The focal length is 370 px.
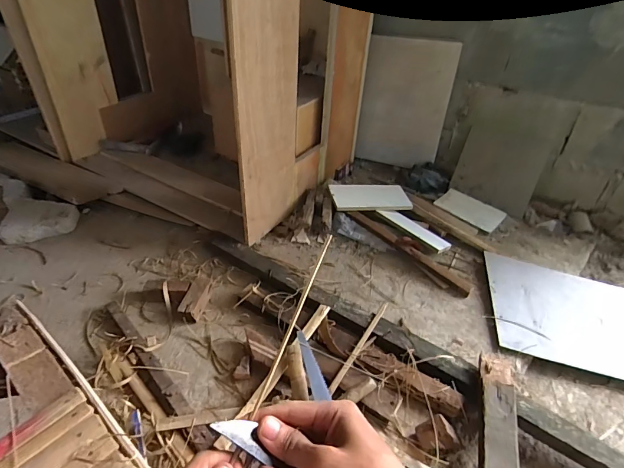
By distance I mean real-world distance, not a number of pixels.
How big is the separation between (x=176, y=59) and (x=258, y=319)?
1.349 meters

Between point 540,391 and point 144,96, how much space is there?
1.787 metres

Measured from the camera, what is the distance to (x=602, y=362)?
0.980m

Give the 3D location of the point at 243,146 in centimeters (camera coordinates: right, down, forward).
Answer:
(-18.0, -23.1, 98.7)

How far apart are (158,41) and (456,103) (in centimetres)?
127.0

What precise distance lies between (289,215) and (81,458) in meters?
1.016

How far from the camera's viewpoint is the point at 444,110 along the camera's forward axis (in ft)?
4.748

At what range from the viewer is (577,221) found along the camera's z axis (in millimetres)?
1413

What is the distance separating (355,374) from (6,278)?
3.329 ft

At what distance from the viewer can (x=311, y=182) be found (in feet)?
4.648

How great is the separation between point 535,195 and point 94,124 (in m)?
1.776

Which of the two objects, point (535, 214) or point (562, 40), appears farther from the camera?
point (535, 214)

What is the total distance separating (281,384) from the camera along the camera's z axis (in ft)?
2.737

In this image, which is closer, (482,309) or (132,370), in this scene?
(132,370)

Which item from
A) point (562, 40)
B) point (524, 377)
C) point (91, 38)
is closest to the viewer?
point (524, 377)

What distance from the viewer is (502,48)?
1305 millimetres

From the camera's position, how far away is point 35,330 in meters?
0.500

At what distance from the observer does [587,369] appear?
0.961 m

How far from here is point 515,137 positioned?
1.436 metres

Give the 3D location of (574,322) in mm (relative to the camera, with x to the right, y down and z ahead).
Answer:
(748, 251, 1064)

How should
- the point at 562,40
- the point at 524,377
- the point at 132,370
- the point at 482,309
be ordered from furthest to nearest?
1. the point at 562,40
2. the point at 482,309
3. the point at 524,377
4. the point at 132,370

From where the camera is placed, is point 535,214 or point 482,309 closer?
point 482,309

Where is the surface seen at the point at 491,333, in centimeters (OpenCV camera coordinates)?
(48.0, 26.6, 100.3)
